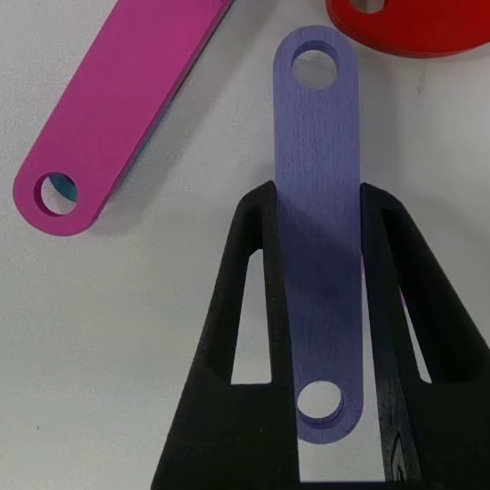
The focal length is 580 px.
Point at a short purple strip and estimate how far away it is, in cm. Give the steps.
Location: (317, 173)
Endpoints: (315, 25), (320, 444)
Span in the image = sqrt((320 - 315)**2 + (444 - 25)**2) = 419 px
True span ~ 8.9 cm
Depth = focal length * true span / span in the image = 580 * 8.9 / 419 = 12.3 cm
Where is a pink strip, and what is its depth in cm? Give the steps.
Location: (148, 59)
Endpoints: (101, 29), (184, 81)
Span in the image = sqrt((184 - 101)**2 + (81 - 29)**2) = 98 px
True span ~ 2.1 cm
Depth = focal length * true span / span in the image = 580 * 2.1 / 98 = 12.4 cm
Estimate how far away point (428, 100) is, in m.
0.14
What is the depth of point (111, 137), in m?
0.12
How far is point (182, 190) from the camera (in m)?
0.14
